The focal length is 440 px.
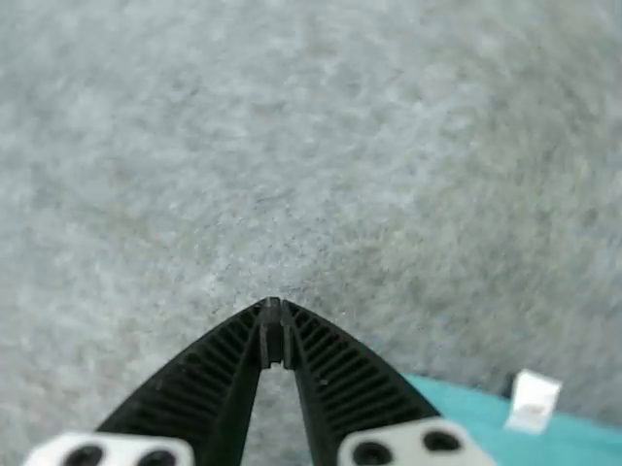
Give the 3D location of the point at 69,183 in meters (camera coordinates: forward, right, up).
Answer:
(0.136, -0.070, 0.013)

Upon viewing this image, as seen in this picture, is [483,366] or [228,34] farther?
[483,366]

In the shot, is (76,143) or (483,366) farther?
(483,366)

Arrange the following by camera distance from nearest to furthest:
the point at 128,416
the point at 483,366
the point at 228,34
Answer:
the point at 128,416 < the point at 228,34 < the point at 483,366

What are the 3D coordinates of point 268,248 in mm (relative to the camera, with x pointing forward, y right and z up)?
(143, -10, -7)

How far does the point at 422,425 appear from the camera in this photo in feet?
0.25

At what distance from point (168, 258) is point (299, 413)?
2.73 inches

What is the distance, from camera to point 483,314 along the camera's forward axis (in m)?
0.15

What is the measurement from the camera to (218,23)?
132 millimetres

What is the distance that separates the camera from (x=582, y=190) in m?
0.15

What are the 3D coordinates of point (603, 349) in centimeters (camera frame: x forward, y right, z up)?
(15.8, 10.7, -4.4)

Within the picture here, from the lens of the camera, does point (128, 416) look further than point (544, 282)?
No

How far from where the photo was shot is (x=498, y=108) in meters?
0.14

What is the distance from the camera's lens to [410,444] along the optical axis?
7.3 cm

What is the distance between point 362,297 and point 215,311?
0.05m

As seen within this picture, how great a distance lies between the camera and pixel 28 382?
14.5cm

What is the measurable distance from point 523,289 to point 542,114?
58 mm

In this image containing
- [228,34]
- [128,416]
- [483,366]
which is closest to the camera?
[128,416]

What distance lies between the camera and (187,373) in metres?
0.10

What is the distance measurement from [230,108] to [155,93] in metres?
0.02

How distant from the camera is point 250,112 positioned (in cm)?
13.6

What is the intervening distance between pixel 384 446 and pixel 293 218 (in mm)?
81
